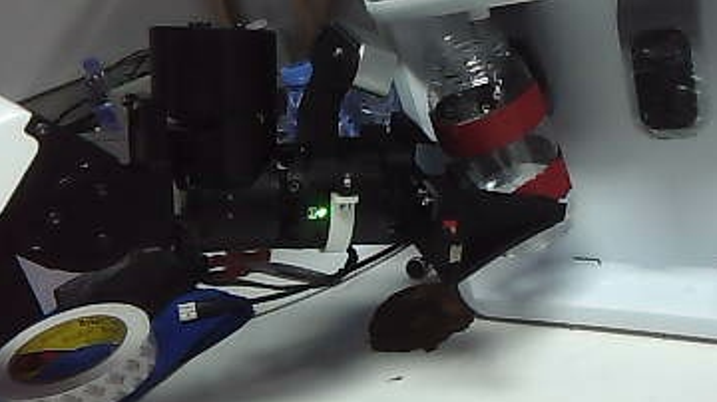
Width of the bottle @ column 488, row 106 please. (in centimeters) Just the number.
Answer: 6.4
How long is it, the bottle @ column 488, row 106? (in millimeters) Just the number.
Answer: 105
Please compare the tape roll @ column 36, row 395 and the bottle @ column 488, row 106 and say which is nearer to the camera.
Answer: bottle
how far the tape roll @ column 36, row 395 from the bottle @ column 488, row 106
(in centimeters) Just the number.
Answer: 39.0
